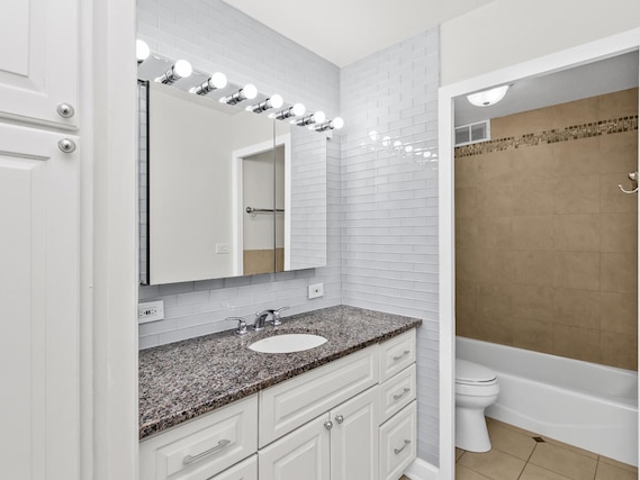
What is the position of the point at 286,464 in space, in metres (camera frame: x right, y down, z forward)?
(-0.12, 0.80, 1.26)

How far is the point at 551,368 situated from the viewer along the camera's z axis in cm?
284

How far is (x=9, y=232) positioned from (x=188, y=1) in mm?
1433

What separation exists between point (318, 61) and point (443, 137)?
3.11 ft

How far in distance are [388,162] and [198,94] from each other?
1.12m

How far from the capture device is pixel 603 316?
2.66 m

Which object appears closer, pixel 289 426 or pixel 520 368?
pixel 289 426

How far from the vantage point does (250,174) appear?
72.0 inches

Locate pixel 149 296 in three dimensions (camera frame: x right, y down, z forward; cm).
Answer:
(-72, 24, 149)

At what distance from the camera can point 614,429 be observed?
2.13 meters

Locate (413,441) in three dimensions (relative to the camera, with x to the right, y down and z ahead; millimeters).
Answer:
(525, 1132, 1985)

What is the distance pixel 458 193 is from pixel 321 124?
1.88m

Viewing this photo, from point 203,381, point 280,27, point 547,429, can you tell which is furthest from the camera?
point 547,429

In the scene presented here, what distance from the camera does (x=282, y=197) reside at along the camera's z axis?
6.61ft

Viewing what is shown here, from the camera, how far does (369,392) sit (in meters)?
1.65

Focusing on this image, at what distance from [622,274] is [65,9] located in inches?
133

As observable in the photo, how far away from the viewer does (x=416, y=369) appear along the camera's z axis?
2.03 metres

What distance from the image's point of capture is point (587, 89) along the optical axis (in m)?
2.54

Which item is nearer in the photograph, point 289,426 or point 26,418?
point 26,418

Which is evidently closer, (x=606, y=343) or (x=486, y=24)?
(x=486, y=24)

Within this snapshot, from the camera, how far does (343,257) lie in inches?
94.3

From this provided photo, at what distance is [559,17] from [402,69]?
775 mm

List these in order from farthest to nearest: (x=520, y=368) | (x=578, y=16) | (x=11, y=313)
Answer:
(x=520, y=368)
(x=578, y=16)
(x=11, y=313)
